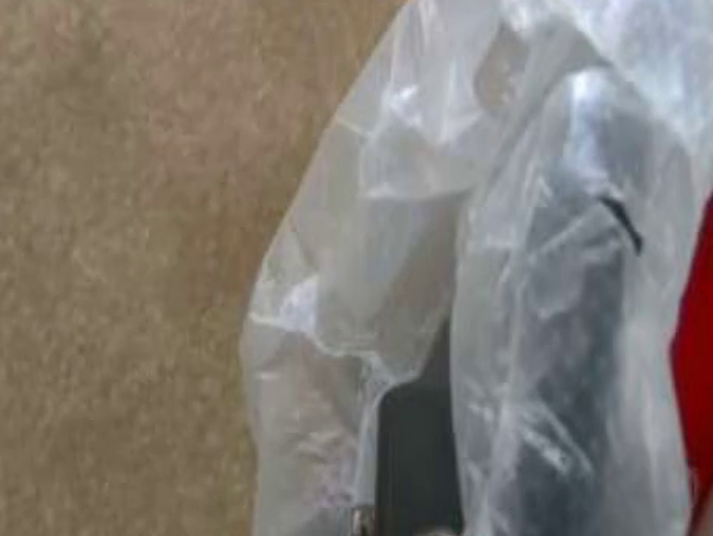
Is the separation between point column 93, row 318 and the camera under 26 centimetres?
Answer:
nope
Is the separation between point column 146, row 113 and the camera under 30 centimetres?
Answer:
nope
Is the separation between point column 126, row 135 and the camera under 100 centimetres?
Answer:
yep
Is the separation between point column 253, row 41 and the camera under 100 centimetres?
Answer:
yep
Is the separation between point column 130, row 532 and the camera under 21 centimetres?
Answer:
nope
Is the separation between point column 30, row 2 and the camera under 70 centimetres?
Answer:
yep
